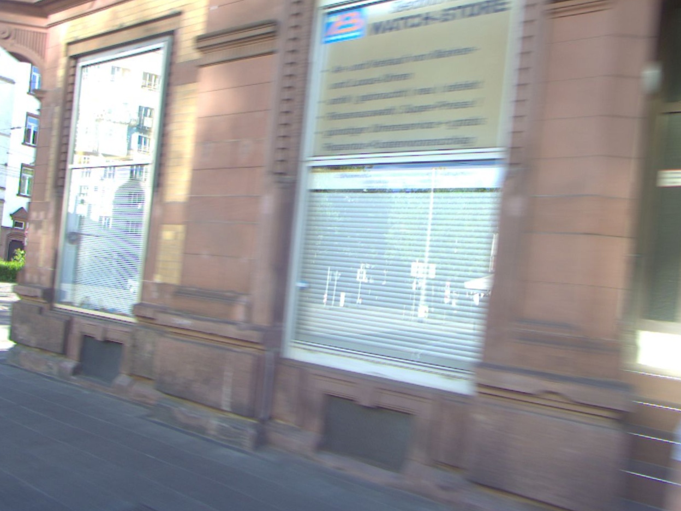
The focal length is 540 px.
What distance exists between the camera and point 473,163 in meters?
4.01

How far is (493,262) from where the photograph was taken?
3611 millimetres

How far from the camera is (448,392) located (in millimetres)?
3863

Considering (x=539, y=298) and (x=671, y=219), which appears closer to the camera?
(x=539, y=298)

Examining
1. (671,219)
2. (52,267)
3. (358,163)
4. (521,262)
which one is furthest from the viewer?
(52,267)

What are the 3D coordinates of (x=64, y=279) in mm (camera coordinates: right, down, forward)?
(-3597, 299, 6973)

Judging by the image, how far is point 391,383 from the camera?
13.3ft

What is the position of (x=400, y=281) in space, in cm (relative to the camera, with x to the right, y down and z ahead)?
(47, 20, 423)

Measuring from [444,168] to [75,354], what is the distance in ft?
16.0

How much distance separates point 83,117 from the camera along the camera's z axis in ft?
22.8

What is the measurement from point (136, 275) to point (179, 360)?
2.01 m

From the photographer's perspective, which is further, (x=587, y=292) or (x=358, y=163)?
(x=358, y=163)

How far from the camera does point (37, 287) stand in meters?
6.95

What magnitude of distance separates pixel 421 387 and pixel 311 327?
1.16 meters

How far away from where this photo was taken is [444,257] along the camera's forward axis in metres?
4.08

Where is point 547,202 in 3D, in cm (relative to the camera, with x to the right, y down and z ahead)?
(131, -32, 346)

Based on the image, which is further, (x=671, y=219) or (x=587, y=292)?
(x=671, y=219)

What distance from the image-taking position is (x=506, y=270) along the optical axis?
11.5 feet

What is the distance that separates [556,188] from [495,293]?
0.74m

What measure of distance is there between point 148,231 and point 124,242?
2.84ft

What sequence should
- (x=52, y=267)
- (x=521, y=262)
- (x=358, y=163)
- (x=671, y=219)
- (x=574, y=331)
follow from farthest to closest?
1. (x=52, y=267)
2. (x=671, y=219)
3. (x=358, y=163)
4. (x=521, y=262)
5. (x=574, y=331)

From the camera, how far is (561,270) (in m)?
3.35

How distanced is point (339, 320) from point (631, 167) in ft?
7.74
